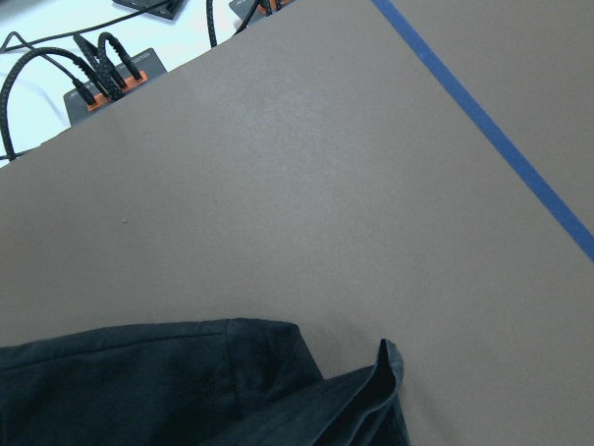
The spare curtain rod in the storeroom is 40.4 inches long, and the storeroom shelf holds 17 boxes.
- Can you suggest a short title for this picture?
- Dark Fabric and a Blue Stripe
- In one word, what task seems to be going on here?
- Folding
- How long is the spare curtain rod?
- The spare curtain rod is 40.4 inches long.
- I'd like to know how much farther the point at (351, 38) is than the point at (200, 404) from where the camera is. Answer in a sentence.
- The point at (351, 38) sits deeper in the scene than the point at (200, 404), by 74mm.
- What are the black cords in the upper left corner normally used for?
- Carrying power or data
